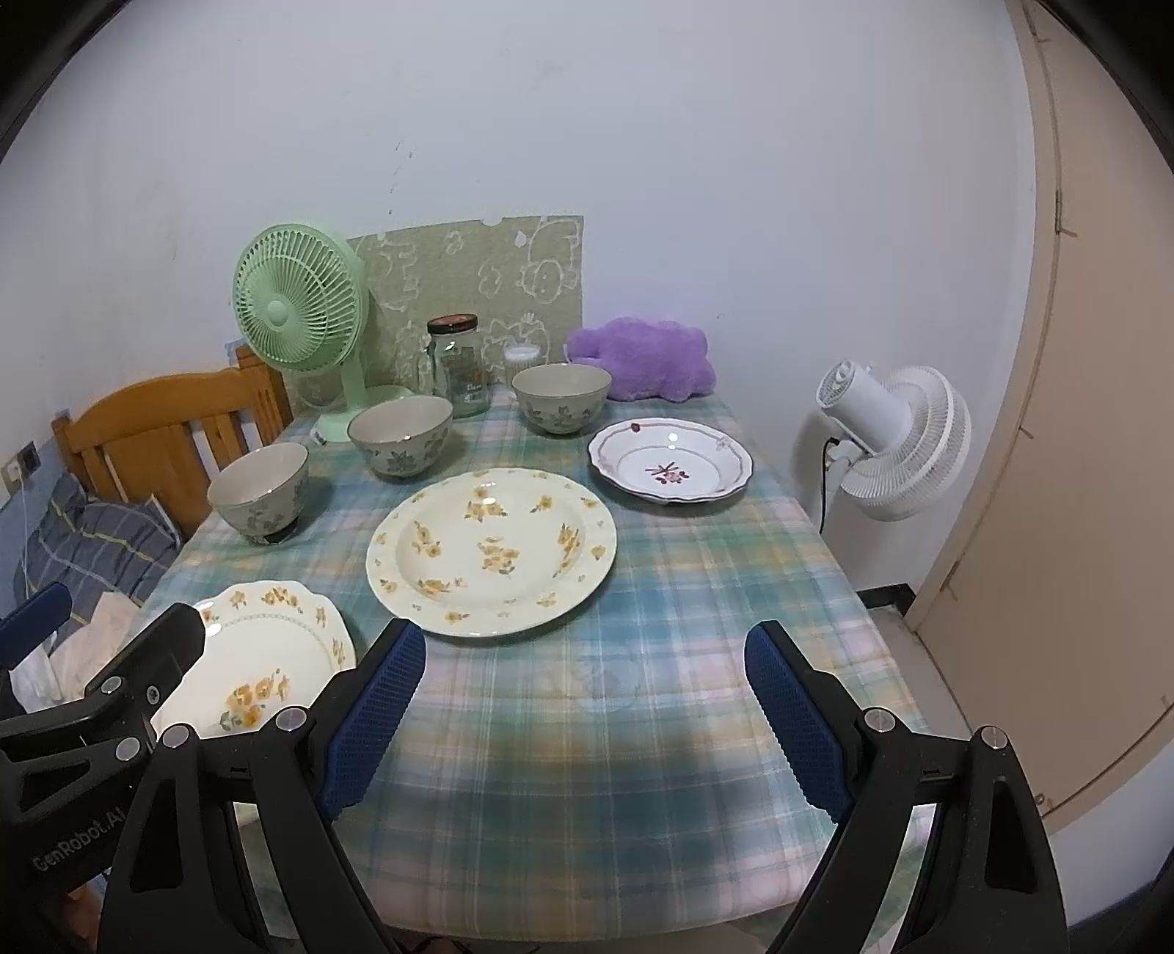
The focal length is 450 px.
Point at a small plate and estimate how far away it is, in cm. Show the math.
Location: (658, 459)
Edges: (591, 460), (752, 460)
Apparent size = 752 - 591 = 161 px
Physical size ≈ 17.2 cm
Distance = focal length · physical size / apparent size = 450 · 17.2 / 161 = 48.1 cm
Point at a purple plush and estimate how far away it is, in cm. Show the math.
Location: (650, 359)
Edges: (567, 357), (707, 361)
Apparent size = √((707 - 567)² + (361 - 357)²) = 140 px
Physical size ≈ 21.3 cm
Distance = focal length · physical size / apparent size = 450 · 21.3 / 140 = 68.5 cm
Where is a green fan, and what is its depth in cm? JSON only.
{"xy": [299, 282], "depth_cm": 40.7}
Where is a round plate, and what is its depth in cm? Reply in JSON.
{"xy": [495, 551], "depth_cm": 38.5}
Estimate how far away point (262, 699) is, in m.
0.243
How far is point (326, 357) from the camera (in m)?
0.494
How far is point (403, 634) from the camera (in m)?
0.100
